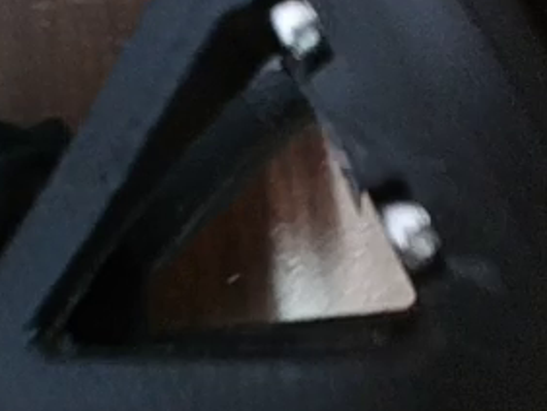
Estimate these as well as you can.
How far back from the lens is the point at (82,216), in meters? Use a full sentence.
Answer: From where the picture was taken, the point at (82,216) is about 0.07 m away.
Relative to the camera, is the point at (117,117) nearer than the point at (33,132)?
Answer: yes
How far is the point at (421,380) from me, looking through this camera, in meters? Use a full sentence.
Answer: The point at (421,380) has a depth from the camera of 0.06 m.
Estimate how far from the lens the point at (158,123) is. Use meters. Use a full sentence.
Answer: The point at (158,123) lies at roughly 0.07 m from the camera.
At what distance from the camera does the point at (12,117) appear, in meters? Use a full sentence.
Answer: The distance from the camera to the point at (12,117) is 0.12 m.
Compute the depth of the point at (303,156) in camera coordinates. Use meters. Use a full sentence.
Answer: The scene depth at the point at (303,156) is 0.15 m.
